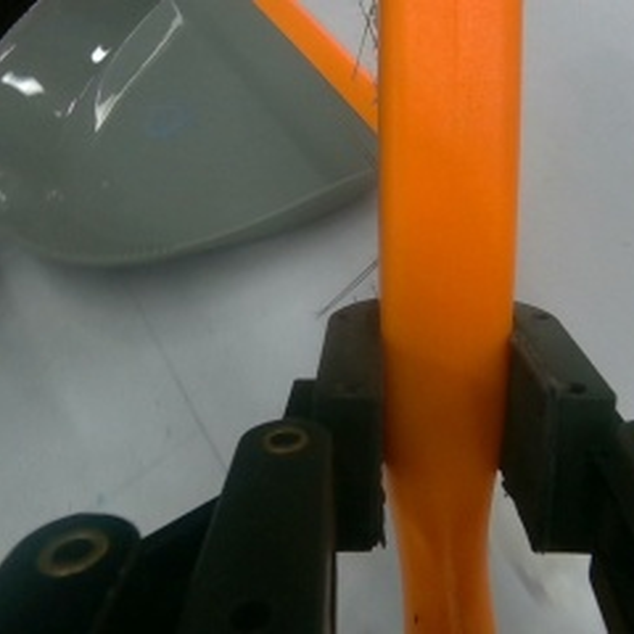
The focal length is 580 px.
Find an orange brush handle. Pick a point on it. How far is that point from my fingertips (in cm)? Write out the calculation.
Where the fingertips would meet: pixel (432, 349), depth ≈ 11.2 cm
Orange brush handle: pixel (447, 38), depth ≈ 8.3 cm
Ahead = object depth − fingertip depth = 8.3 − 11.2 = -2.9 cm
Right of the fingertips ≈ 0.0 cm
Down from the fingertips ≈ -4.7 cm
Distance = √(ahead² + right² + down²) = √((-2.9)² + 0.0² + (-4.7)²) = 5.5 cm
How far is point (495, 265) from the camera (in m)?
0.089
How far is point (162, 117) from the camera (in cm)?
25.0
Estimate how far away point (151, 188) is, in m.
0.237
